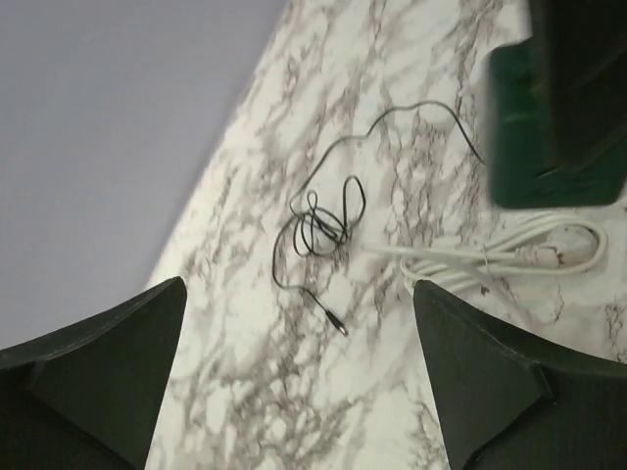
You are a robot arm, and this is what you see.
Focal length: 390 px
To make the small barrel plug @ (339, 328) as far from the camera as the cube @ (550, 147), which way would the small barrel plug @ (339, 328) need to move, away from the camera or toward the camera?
toward the camera
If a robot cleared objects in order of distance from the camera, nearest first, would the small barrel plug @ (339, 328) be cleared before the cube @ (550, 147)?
no
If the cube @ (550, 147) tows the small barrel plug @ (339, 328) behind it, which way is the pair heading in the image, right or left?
right
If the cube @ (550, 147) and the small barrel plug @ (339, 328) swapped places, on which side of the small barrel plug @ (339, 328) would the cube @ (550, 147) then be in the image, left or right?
left
